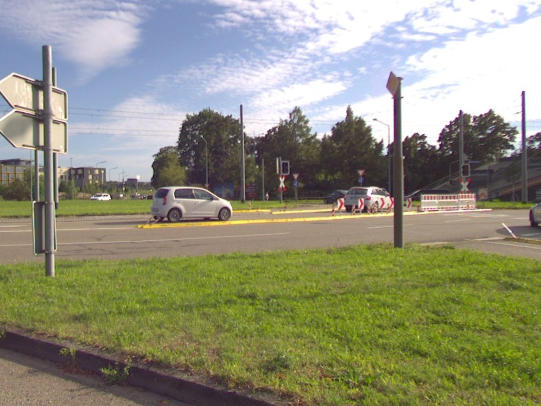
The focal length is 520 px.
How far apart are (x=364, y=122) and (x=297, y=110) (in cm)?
1005

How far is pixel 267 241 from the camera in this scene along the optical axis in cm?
1500

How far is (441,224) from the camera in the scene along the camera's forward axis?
2271cm

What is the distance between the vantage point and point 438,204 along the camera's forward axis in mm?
35416

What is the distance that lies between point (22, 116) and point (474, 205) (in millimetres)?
35548

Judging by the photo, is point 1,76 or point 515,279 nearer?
point 1,76

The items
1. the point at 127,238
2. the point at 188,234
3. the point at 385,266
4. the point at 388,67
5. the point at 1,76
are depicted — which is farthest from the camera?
the point at 188,234

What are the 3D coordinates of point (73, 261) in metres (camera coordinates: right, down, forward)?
(-3.57, 1.04, 9.09)

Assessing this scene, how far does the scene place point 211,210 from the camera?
2202cm

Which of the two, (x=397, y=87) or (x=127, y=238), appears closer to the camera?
(x=397, y=87)

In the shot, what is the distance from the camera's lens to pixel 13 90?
663 centimetres

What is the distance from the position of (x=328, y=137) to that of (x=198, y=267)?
66.2 metres

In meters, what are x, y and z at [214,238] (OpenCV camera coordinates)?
(-1.67, 1.02, 15.37)

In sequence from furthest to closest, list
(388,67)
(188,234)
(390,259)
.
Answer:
(188,234)
(388,67)
(390,259)

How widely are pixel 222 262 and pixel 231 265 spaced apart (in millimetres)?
451

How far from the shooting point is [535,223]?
22.2 meters

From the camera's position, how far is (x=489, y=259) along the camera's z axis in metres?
9.40

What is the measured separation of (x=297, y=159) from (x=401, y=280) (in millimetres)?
67126

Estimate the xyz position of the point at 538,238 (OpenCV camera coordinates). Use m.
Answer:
(7.58, 0.99, 16.98)

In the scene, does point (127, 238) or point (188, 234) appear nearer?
point (127, 238)

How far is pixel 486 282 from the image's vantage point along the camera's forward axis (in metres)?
7.65

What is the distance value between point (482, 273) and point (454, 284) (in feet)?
4.11

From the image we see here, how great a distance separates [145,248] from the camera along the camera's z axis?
42.6 feet
